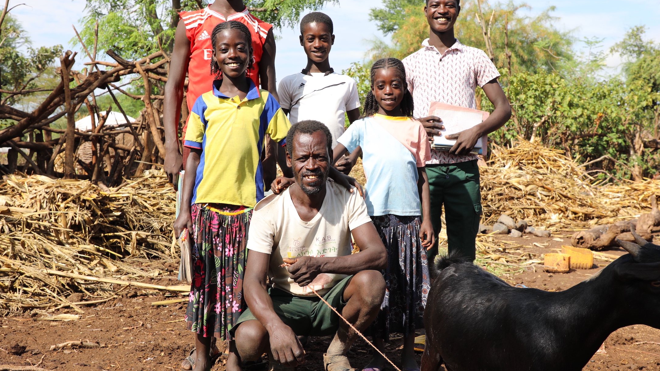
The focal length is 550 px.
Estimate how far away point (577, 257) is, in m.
6.266
